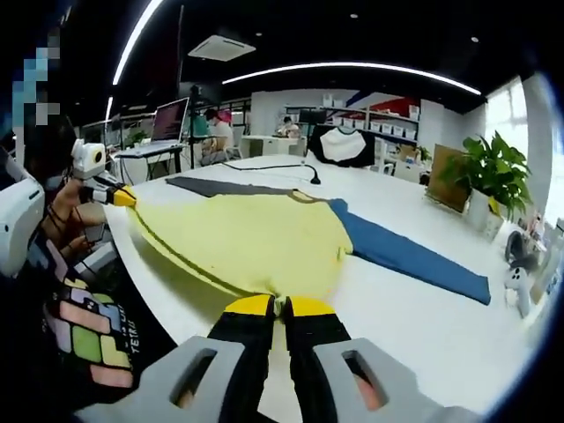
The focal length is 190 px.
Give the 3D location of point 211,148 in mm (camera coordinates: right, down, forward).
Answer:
(-905, -831, 2269)

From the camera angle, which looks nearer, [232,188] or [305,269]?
[305,269]

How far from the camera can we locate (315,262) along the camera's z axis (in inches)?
9.75

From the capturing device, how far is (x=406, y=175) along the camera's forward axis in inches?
90.40

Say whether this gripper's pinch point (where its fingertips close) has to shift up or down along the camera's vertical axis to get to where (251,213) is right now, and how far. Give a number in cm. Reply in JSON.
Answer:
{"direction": "up", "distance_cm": 4.9}

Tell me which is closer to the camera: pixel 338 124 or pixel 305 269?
pixel 305 269

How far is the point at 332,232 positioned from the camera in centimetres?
32.9

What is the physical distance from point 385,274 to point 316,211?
205mm

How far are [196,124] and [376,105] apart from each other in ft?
15.512

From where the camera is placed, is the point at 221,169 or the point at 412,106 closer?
the point at 221,169

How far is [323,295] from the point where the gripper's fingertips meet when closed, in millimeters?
90

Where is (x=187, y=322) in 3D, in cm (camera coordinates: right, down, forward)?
(-9.7, 11.7, 15.1)

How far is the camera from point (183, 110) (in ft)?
2.410

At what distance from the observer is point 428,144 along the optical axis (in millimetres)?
3358

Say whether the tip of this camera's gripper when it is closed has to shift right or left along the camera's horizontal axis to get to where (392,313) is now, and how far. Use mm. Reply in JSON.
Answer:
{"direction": "right", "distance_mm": 125}

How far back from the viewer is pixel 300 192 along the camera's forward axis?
52.2cm

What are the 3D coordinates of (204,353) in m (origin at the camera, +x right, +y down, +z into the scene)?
(-0.027, 0.052, 0.049)

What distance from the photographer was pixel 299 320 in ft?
0.254

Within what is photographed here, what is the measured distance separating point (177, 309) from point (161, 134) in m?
1.017

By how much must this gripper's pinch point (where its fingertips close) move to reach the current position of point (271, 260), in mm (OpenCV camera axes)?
(-22, 10, 112)

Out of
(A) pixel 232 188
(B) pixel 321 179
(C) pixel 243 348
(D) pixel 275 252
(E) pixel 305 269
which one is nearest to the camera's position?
(C) pixel 243 348

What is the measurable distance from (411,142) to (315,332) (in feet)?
17.047

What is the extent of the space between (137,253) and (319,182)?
22.59 inches

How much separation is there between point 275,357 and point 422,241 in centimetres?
37.3

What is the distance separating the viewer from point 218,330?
0.066 metres

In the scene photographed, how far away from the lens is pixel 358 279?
0.227m

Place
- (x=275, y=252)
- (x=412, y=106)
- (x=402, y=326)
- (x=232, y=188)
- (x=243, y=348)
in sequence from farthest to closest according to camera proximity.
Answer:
(x=412, y=106)
(x=232, y=188)
(x=275, y=252)
(x=402, y=326)
(x=243, y=348)
